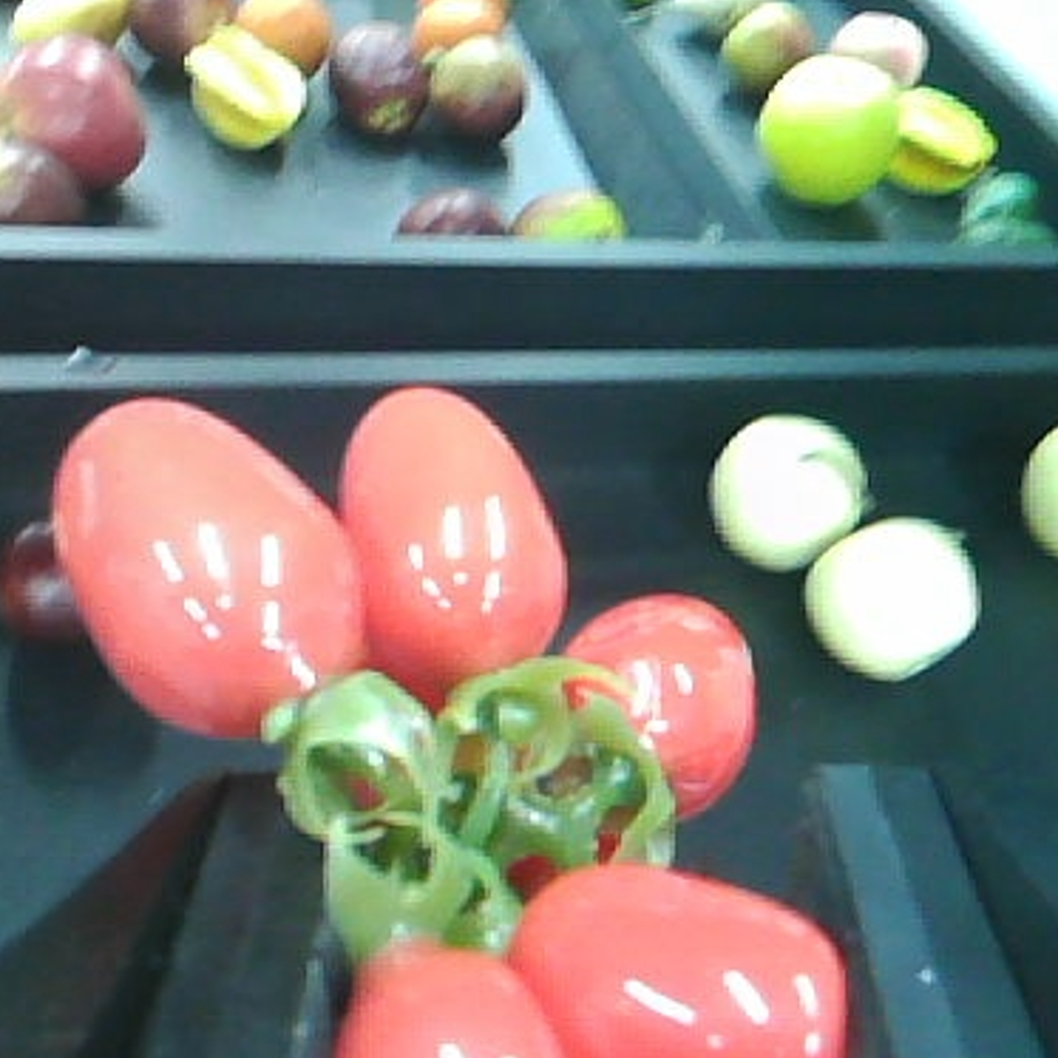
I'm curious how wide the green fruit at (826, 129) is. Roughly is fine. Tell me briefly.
Around 107 mm across.
